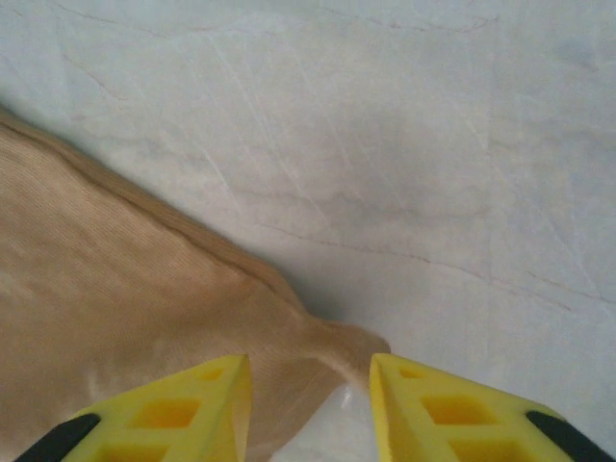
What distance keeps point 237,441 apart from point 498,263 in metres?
0.103

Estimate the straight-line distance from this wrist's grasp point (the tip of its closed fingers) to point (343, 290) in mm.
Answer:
52

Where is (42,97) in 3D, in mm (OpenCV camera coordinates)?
(-99, -51, 142)

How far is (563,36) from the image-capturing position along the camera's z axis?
0.114 m

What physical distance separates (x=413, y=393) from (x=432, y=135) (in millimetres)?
86

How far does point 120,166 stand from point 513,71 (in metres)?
0.141

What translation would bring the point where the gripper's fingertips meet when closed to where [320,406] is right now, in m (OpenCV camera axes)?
(0.006, 0.036, 0.061)

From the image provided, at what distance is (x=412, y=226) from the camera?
0.133m

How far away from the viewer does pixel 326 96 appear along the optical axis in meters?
0.128

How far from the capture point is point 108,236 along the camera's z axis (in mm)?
151

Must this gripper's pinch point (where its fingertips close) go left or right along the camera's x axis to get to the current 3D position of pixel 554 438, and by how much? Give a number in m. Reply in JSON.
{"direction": "right", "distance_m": 0.036}

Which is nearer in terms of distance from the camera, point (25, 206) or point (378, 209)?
point (378, 209)

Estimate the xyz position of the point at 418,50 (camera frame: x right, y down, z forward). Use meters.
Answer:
(0.037, -0.058, 0.120)

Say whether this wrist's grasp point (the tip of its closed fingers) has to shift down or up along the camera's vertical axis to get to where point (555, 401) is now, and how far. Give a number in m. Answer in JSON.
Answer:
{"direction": "down", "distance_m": 0.028}

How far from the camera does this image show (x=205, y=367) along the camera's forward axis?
0.270 ft

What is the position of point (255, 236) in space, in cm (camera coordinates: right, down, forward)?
(-1.8, 0.1, 14.2)

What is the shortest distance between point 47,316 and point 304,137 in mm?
137

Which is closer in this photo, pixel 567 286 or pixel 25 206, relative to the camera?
pixel 567 286

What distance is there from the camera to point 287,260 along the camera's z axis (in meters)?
0.142

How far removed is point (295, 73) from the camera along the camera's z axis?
5.01 inches

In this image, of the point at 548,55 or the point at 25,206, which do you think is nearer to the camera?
the point at 548,55

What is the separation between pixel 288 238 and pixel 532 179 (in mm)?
85

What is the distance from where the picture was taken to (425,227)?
132mm

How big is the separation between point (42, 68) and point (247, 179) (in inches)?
3.46

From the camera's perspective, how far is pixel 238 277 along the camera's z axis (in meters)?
0.144
